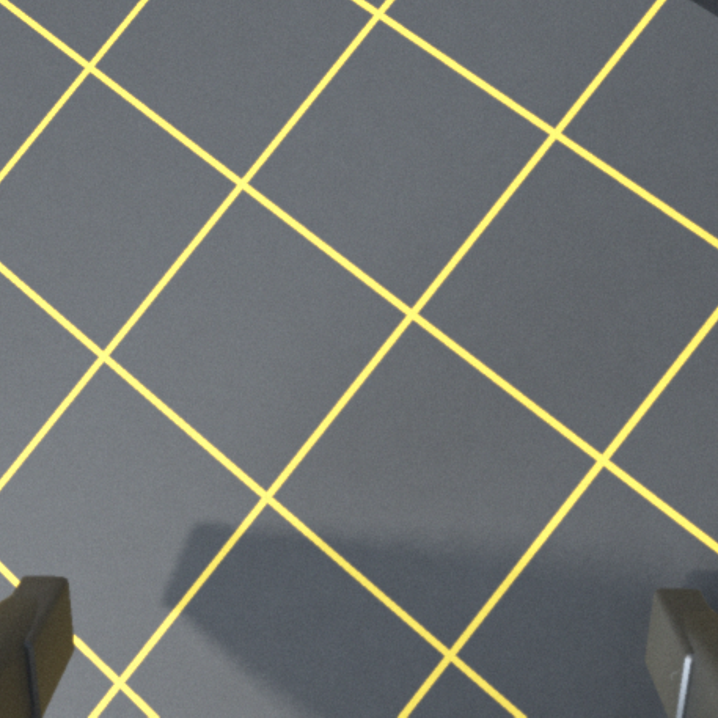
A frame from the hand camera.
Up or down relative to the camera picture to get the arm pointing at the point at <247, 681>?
down
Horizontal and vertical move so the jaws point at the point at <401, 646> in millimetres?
right 6mm / down 10mm
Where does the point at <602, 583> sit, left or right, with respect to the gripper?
right
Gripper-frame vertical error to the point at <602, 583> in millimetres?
up 1mm
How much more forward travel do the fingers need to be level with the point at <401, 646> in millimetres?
7mm
